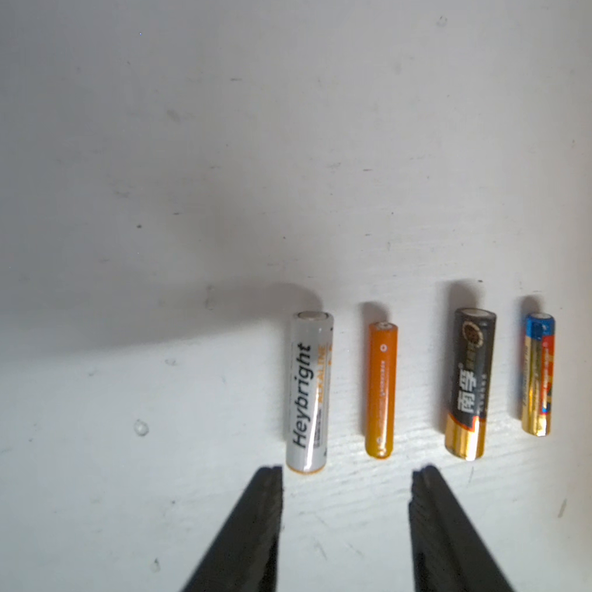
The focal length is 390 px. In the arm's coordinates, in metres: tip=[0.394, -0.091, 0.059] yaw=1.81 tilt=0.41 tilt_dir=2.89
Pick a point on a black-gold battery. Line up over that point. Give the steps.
Black-gold battery: at (473, 338)
Going straight down, the gripper lands at: (329, 413)
Offset right in the picture ~ 0.049 m
Offset up in the picture ~ 0.021 m
Picture right, in the arm's axes = (cos(yaw), sin(yaw)) = (cos(1.81), sin(1.81)) = (-0.237, 0.972)
Picture up, in the arm's axes = (-sin(yaw), cos(yaw)) = (-0.972, -0.237)
Move = offset right * picture right + offset up * picture up = 0.049 * (-0.237, 0.972) + 0.021 * (-0.972, -0.237) = (-0.032, 0.043) m
Goal = tip + move = (0.394, -0.091) + (-0.032, 0.043) = (0.362, -0.048) m
Distance to move = sqrt((-0.032)**2 + 0.043**2) = 0.054 m
Lined up already (within 0.02 m)? 0.054 >= 0.02, so no
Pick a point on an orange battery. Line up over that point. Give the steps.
Orange battery: at (383, 331)
Going straight down, the gripper lands at: (329, 413)
Offset right in the picture ~ 0.019 m
Offset up in the picture ~ 0.023 m
Picture right, in the arm's axes = (cos(yaw), sin(yaw)) = (cos(1.81), sin(1.81)) = (-0.237, 0.972)
Picture up, in the arm's axes = (-sin(yaw), cos(yaw)) = (-0.972, -0.237)
Move = offset right * picture right + offset up * picture up = 0.019 * (-0.237, 0.972) + 0.023 * (-0.972, -0.237) = (-0.027, 0.013) m
Goal = tip + move = (0.394, -0.091) + (-0.027, 0.013) = (0.367, -0.078) m
Distance to move = sqrt((-0.027)**2 + 0.013**2) = 0.030 m
Lined up already (within 0.02 m)? 0.030 >= 0.02, so no
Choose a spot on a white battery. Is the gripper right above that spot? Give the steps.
White battery: at (310, 367)
Going straight down, the gripper lands at: (329, 413)
Offset right in the picture ~ -0.006 m
Offset up in the picture ~ 0.015 m
Picture right, in the arm's axes = (cos(yaw), sin(yaw)) = (cos(1.81), sin(1.81)) = (-0.237, 0.972)
Picture up, in the arm's axes = (-sin(yaw), cos(yaw)) = (-0.972, -0.237)
Move = offset right * picture right + offset up * picture up = -0.006 * (-0.237, 0.972) + 0.015 * (-0.972, -0.237) = (-0.013, -0.009) m
Goal = tip + move = (0.394, -0.091) + (-0.013, -0.009) = (0.381, -0.100) m
Distance to move = sqrt((-0.013)**2 + (-0.009)**2) = 0.016 m
Lined up (within 0.02 m)? 0.016 < 0.02, so yes
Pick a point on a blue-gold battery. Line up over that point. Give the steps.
Blue-gold battery: at (539, 323)
Going straight down, the gripper lands at: (329, 413)
Offset right in the picture ~ 0.077 m
Offset up in the picture ~ 0.023 m
Picture right, in the arm's axes = (cos(yaw), sin(yaw)) = (cos(1.81), sin(1.81)) = (-0.237, 0.972)
Picture up, in the arm's axes = (-sin(yaw), cos(yaw)) = (-0.972, -0.237)
Move = offset right * picture right + offset up * picture up = 0.077 * (-0.237, 0.972) + 0.023 * (-0.972, -0.237) = (-0.041, 0.069) m
Goal = tip + move = (0.394, -0.091) + (-0.041, 0.069) = (0.353, -0.022) m
Distance to move = sqrt((-0.041)**2 + 0.069**2) = 0.080 m
Lined up already (within 0.02 m)? 0.080 >= 0.02, so no
